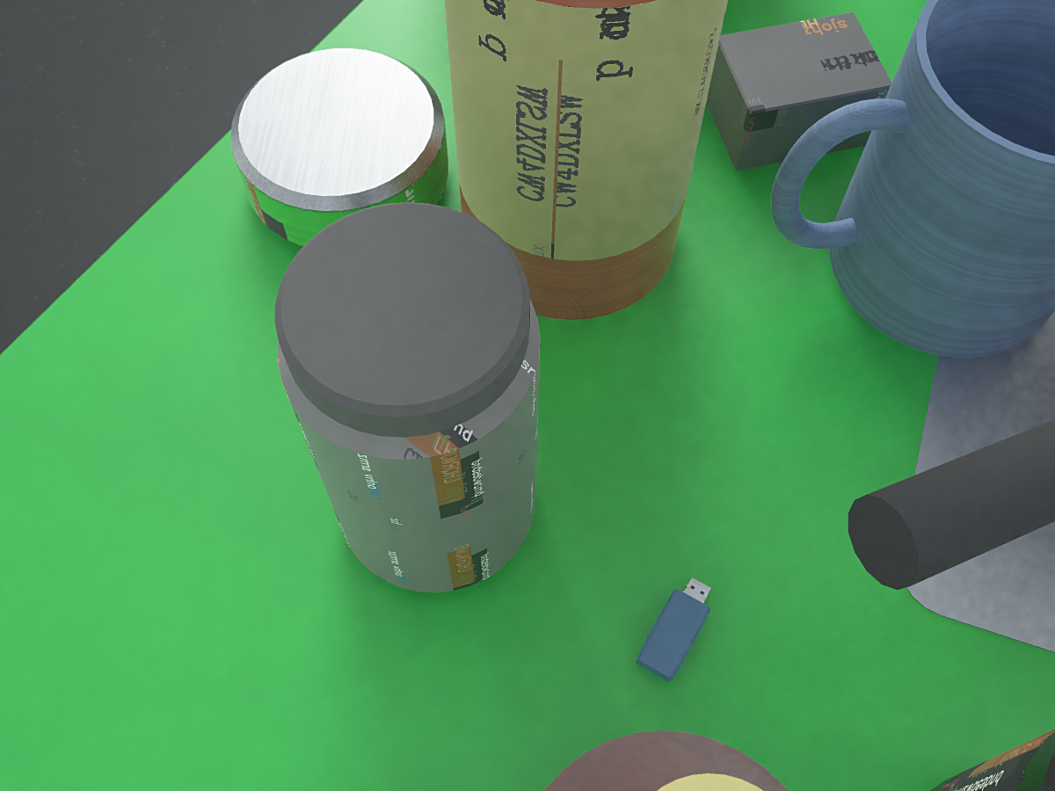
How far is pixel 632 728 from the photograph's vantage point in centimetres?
34.9

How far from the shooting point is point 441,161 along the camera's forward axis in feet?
1.42

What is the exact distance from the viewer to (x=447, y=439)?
271 mm

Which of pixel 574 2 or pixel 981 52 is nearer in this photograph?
pixel 574 2

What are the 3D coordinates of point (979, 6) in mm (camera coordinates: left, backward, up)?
(-157, -375, 135)

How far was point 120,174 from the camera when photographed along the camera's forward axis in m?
1.44

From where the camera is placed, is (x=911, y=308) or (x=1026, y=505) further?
(x=911, y=308)

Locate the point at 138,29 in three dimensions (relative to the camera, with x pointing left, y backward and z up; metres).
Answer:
(0.566, -1.566, 0.533)

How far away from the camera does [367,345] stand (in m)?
0.26

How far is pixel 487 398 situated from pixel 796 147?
163 mm

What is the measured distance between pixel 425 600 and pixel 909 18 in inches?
13.89

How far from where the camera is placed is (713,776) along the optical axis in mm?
171

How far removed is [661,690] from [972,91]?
25.5 cm

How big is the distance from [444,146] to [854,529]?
0.25 metres

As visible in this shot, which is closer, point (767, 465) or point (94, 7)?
point (767, 465)

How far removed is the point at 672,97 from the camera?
328mm

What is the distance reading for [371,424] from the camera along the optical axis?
0.26 meters
